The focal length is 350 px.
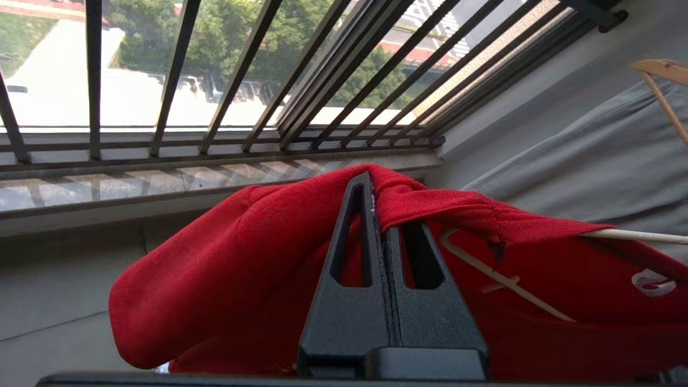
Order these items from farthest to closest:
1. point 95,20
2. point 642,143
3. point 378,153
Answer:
point 378,153 → point 642,143 → point 95,20

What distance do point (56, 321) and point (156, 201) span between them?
0.424 meters

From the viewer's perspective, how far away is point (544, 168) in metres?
0.866

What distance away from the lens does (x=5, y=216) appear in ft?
2.602

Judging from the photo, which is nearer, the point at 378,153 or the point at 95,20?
the point at 95,20

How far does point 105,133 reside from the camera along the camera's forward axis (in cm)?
85.3

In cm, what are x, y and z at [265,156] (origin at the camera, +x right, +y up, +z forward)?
(-26.4, 14.3, 116.4)

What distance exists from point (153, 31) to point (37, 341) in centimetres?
89.2

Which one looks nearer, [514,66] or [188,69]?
[188,69]

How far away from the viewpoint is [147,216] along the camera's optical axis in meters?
1.060

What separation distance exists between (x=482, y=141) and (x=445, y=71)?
56.9 cm

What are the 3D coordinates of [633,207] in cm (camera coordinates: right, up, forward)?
(62.8, -1.6, 74.8)

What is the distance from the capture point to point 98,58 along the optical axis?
24.02 inches

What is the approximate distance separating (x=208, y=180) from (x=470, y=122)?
3.758 ft

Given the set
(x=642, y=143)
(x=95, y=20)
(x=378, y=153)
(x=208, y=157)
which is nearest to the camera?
(x=95, y=20)

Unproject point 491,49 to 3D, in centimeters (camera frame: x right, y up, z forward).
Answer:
(47.4, 48.6, 112.1)

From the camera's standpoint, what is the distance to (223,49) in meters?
0.732

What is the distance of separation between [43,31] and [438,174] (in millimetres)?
1569

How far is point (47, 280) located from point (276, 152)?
0.752 meters

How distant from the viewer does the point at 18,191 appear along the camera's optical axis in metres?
0.795

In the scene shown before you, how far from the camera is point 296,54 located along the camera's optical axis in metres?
0.821

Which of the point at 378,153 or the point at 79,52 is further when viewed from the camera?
the point at 378,153

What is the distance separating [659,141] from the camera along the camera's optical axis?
27.95 inches
